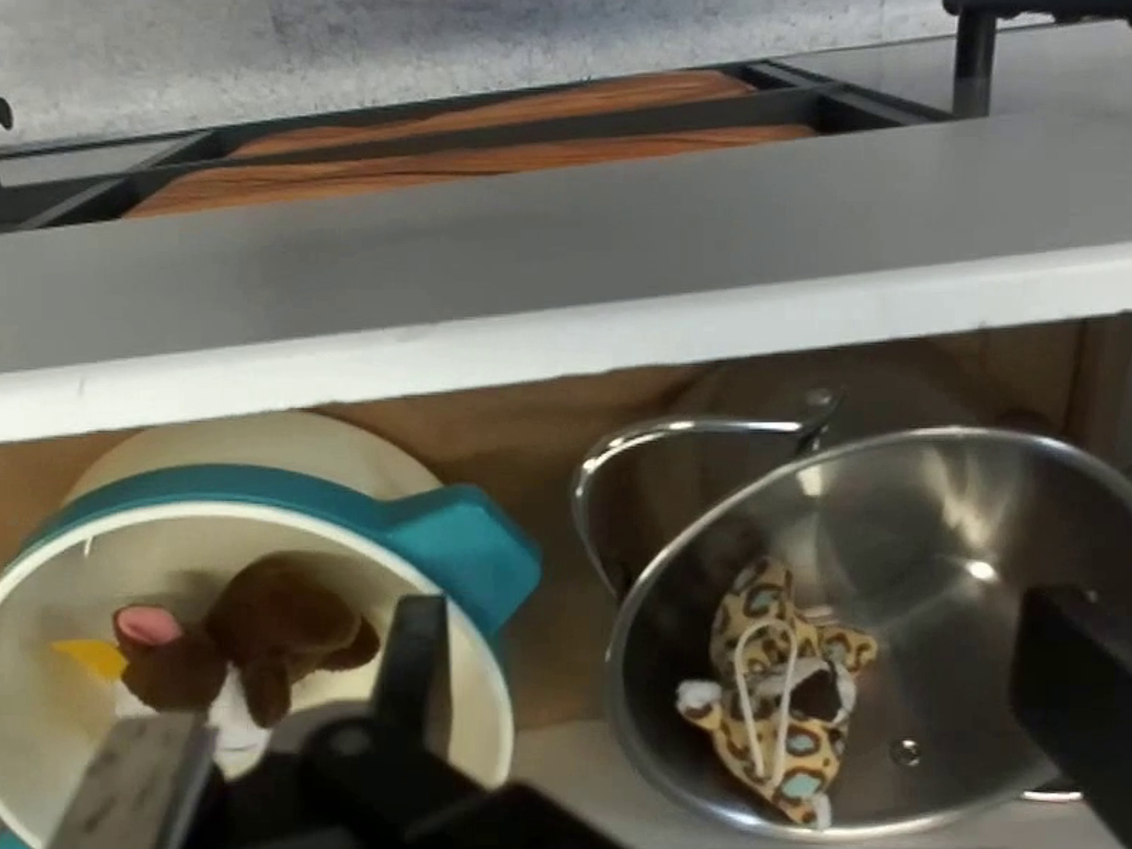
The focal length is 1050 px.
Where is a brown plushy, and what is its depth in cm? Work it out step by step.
Location: (284, 629)
Edges: (131, 690), (354, 611)
Span in the image = √((354 - 131)² + (690 - 611)²) = 237 px
Real span ≈ 5.6 cm
Depth = focal length · real span / span in the image = 1050 · 5.6 / 237 = 24.8 cm
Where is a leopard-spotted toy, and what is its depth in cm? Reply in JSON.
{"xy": [785, 768], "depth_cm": 25.1}
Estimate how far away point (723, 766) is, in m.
0.265
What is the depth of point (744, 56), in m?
0.691
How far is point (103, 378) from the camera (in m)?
0.178
